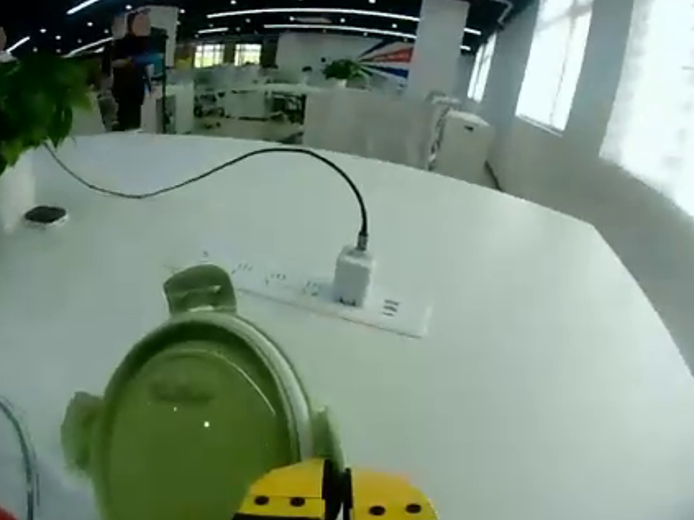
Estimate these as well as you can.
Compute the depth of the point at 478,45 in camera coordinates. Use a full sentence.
The depth of the point at 478,45 is 4785 mm.

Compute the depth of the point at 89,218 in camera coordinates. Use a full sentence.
The depth of the point at 89,218 is 452 mm.

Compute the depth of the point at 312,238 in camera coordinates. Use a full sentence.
The depth of the point at 312,238 is 462 mm.

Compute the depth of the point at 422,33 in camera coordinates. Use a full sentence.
The depth of the point at 422,33 is 4084 mm.

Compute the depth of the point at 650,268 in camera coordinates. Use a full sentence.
The depth of the point at 650,268 is 984 mm.

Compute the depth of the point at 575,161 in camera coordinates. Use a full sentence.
The depth of the point at 575,161 is 1814 mm.

